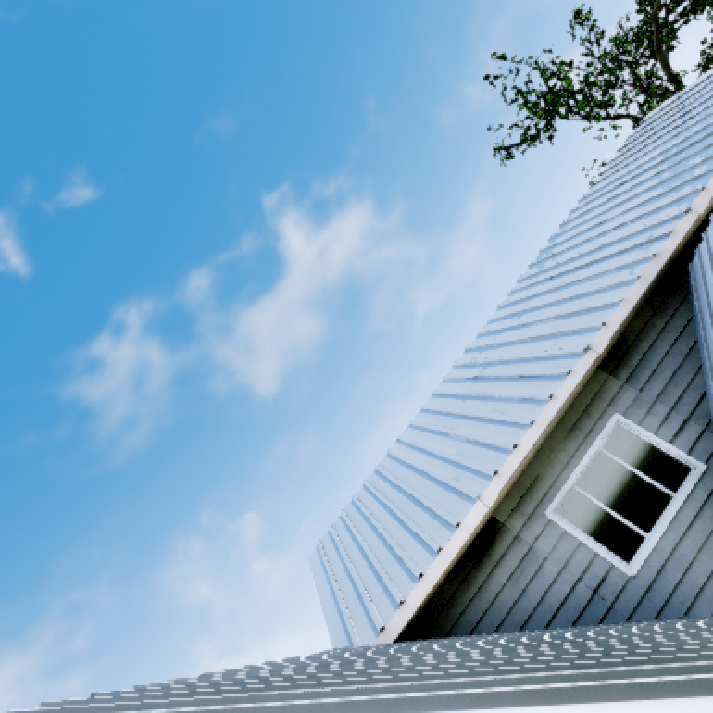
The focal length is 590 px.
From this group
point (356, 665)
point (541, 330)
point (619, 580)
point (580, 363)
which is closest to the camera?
point (356, 665)

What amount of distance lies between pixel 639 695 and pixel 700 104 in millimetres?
15129

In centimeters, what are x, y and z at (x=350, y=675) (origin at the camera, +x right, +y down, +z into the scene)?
(-5, 182, 358)

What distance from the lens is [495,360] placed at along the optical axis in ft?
43.7

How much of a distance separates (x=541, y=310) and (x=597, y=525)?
5.12 metres

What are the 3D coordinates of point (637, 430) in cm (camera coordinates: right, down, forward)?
(436, 111, 981)

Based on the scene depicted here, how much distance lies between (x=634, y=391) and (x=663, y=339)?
104 centimetres

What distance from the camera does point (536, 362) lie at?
1134cm

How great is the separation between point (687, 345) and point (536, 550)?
4.13 metres

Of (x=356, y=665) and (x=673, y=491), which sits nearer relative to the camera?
(x=356, y=665)

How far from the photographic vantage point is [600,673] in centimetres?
250

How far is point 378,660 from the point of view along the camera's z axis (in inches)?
194

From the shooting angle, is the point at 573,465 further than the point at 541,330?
No

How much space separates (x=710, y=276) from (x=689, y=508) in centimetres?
341

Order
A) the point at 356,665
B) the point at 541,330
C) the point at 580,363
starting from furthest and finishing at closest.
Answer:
the point at 541,330 > the point at 580,363 > the point at 356,665

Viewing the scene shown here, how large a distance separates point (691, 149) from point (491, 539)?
28.8ft

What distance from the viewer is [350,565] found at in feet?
39.5

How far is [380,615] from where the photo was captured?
9.51 metres

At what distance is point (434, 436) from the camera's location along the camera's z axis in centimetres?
1345

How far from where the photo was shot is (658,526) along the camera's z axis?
9281 mm

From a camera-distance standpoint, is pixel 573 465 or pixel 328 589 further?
pixel 328 589

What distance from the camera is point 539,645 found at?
5.11 meters

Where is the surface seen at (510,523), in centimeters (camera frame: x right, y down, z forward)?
(236, 257, 978)
